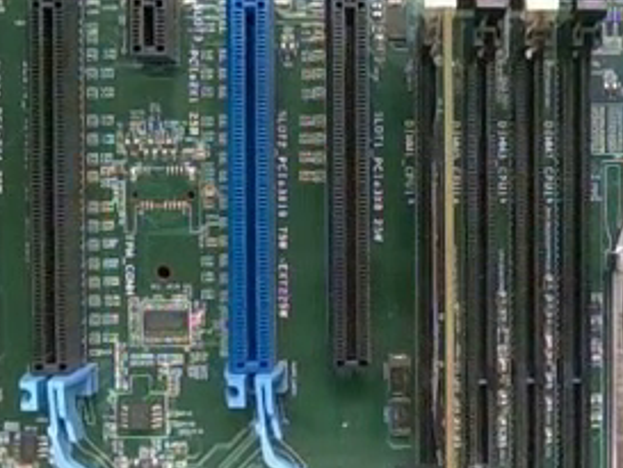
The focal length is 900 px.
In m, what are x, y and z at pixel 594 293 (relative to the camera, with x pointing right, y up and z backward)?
(0.062, -0.013, -0.193)

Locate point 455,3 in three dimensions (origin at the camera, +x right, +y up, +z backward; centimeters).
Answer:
(2.9, 4.6, -17.7)

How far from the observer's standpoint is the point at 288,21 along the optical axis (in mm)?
194

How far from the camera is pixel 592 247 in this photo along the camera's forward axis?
19.2 centimetres

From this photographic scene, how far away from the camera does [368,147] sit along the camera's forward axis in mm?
193

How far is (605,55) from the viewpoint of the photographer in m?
0.191

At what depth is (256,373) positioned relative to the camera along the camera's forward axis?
7.39 inches

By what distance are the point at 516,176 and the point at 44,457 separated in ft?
0.388

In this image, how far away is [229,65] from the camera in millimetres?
188

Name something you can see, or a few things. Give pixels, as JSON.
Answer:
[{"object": "ram", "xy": [448, 238]}]

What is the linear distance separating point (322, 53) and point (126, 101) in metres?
0.043

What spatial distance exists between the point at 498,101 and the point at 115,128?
8.3cm

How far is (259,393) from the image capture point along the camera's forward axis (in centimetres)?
18.5

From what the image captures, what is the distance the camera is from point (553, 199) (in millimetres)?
191

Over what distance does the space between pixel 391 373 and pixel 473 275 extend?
0.028 meters
